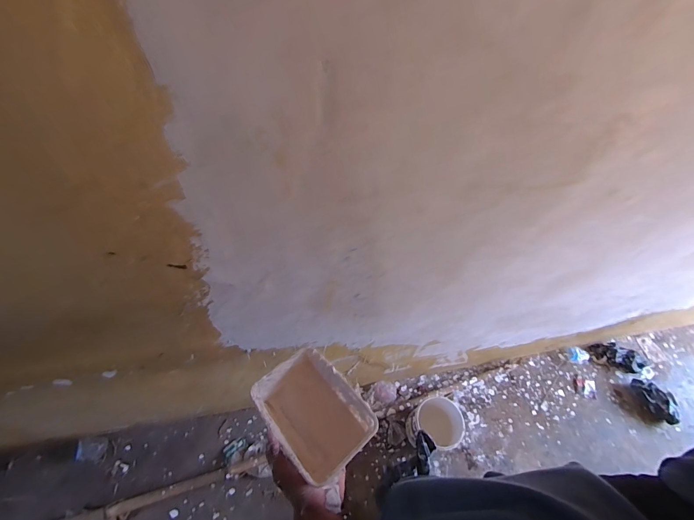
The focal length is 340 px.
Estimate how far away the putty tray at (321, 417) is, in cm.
50.9
